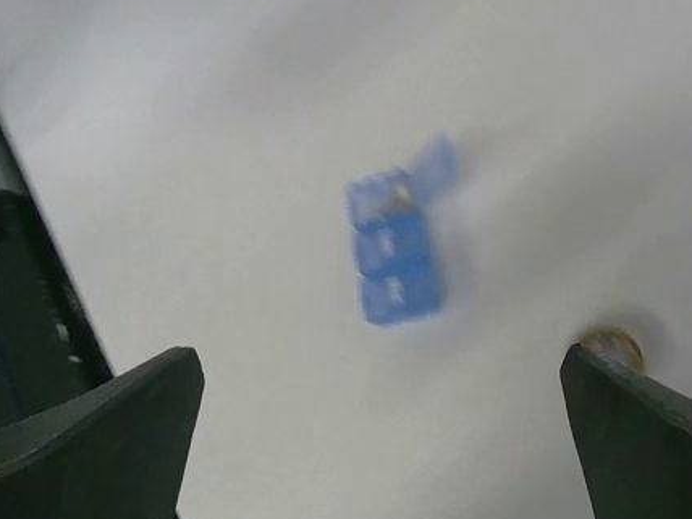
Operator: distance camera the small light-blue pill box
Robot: Close to 355 mm.
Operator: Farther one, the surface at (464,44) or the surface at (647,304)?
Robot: It's the surface at (464,44).
